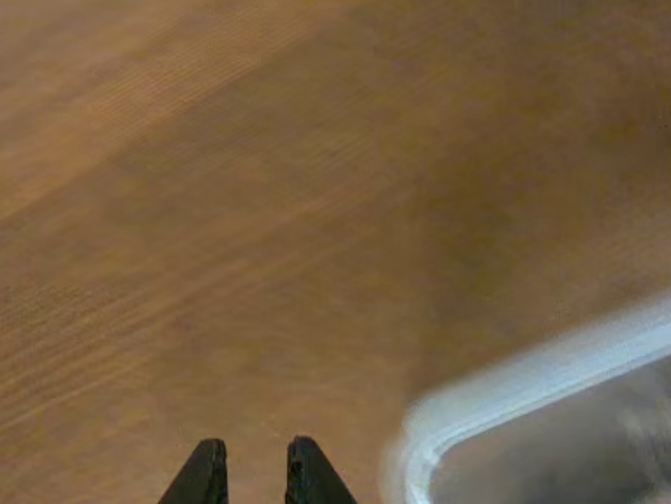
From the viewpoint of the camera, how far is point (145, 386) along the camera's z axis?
0.28 m

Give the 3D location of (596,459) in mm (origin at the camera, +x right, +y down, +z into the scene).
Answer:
(114, 92, 266)

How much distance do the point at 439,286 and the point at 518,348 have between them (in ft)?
0.15

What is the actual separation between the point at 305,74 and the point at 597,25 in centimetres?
13.9

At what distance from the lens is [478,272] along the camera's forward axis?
27.7 centimetres

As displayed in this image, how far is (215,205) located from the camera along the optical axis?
0.28 m

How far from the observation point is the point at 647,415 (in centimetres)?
26.8

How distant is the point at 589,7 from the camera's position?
0.946ft

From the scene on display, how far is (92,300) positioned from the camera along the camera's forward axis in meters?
0.28

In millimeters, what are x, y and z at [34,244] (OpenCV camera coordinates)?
(-159, -4, 284)

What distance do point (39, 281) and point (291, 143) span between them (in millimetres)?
149

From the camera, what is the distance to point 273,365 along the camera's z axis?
0.900 ft

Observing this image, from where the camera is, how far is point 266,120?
0.943ft

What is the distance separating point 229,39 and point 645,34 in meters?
0.20

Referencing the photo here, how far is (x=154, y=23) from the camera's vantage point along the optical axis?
0.967 feet

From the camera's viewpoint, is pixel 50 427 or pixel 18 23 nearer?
pixel 50 427

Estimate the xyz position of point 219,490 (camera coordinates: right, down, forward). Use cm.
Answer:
(-1.6, 3.2, 7.4)

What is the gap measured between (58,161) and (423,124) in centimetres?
18.9

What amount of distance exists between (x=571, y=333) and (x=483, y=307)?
0.131ft
